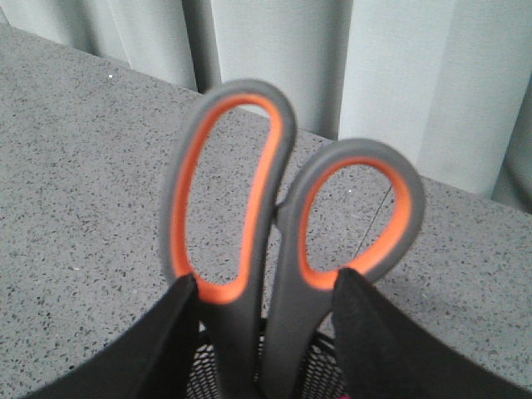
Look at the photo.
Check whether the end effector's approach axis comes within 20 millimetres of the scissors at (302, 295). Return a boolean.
true
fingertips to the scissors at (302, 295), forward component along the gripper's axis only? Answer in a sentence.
To be level with the scissors at (302, 295), the gripper must still advance 0.6 centimetres.
